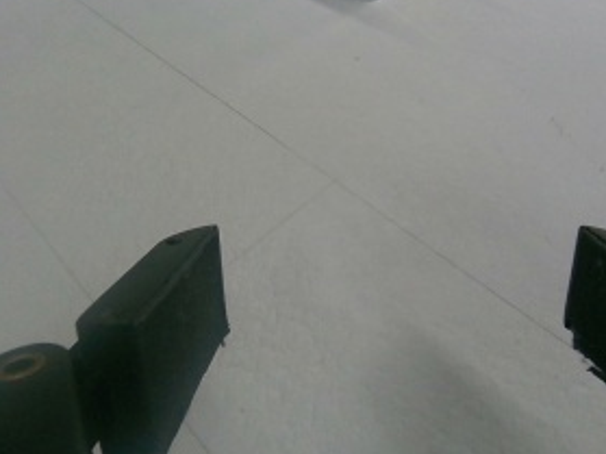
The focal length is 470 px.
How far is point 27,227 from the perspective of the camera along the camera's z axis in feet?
0.63

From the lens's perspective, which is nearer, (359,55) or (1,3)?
(359,55)

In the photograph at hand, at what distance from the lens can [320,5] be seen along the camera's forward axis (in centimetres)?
26.6

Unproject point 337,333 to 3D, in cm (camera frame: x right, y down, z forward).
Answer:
(1.1, 3.3, 14.8)

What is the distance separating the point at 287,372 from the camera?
0.14 metres

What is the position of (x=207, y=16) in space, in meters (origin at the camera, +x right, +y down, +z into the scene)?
(-0.053, -0.118, 0.271)

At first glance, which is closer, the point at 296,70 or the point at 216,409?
the point at 216,409

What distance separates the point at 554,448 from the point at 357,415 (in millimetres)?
54

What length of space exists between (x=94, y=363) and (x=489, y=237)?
0.13 m

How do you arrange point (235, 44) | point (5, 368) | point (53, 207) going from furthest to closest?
point (235, 44), point (53, 207), point (5, 368)

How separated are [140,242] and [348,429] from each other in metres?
0.10

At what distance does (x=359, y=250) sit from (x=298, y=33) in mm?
141

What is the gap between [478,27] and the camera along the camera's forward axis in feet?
0.78

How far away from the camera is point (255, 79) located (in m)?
0.23

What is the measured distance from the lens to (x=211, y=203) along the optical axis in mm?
187

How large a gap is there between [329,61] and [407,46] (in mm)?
41

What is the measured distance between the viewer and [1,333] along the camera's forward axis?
0.541 ft

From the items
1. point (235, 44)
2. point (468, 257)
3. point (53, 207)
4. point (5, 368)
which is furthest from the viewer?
point (235, 44)

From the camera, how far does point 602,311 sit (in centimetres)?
8.0

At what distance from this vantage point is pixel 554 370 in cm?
13.2

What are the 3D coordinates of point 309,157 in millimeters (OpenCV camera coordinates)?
(3, -29, 195)

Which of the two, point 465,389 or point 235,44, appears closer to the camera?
point 465,389

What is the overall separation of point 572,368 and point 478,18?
190 millimetres
